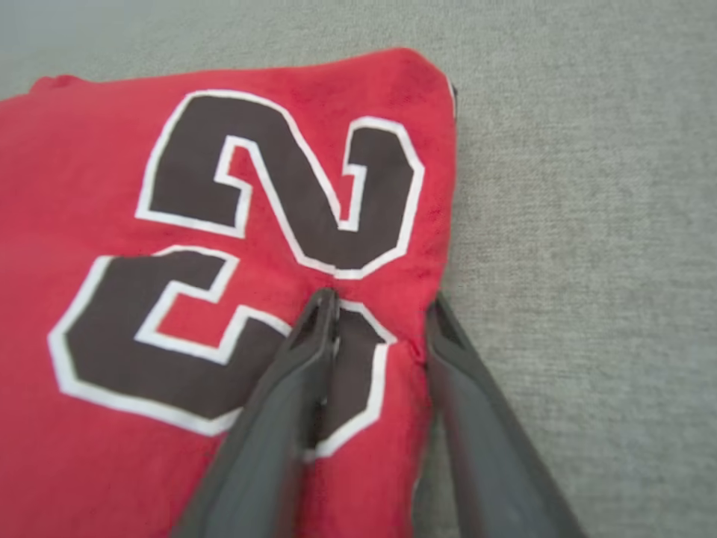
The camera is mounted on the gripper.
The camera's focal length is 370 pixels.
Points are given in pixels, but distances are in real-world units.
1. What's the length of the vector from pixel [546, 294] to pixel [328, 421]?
Best guess: 0.061 m.
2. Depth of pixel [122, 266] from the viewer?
0.086 m or so.
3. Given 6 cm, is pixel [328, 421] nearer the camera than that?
no
